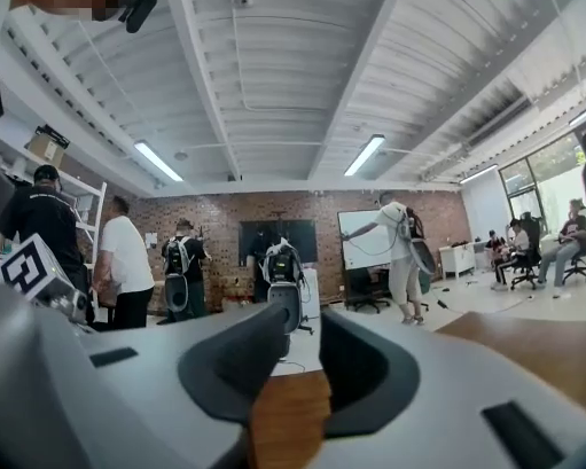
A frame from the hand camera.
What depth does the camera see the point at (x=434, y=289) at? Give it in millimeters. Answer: Roughly 3027 mm
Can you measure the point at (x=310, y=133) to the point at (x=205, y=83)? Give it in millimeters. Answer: Roughly 1683 mm
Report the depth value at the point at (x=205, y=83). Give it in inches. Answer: Roughly 49.2 in
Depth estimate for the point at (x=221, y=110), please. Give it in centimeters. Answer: Roughly 183.7 cm
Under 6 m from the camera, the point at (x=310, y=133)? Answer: Yes
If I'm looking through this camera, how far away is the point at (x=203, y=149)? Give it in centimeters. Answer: Roughly 261.7 cm
